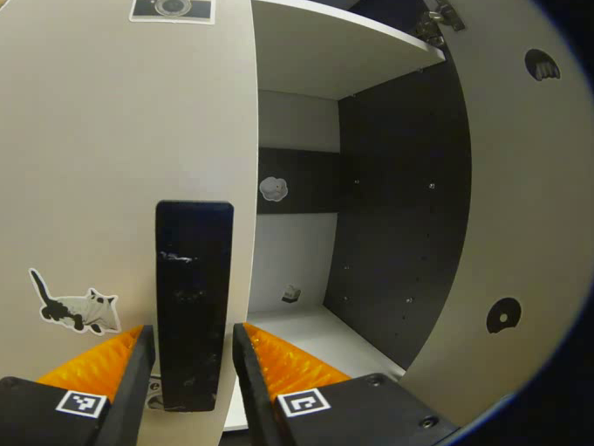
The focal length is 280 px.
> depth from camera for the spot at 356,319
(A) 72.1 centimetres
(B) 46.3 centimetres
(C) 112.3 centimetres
(B) 46.3 centimetres
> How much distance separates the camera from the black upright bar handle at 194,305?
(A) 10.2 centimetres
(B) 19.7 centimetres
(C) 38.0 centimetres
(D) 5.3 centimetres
(A) 10.2 centimetres
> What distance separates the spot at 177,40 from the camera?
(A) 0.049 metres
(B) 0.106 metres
(B) 0.106 metres
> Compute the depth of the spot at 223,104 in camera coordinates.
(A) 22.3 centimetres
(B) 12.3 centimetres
(B) 12.3 centimetres
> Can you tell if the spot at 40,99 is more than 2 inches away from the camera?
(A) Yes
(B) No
(A) Yes
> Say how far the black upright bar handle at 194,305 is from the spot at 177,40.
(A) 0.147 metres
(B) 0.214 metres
(A) 0.147 metres
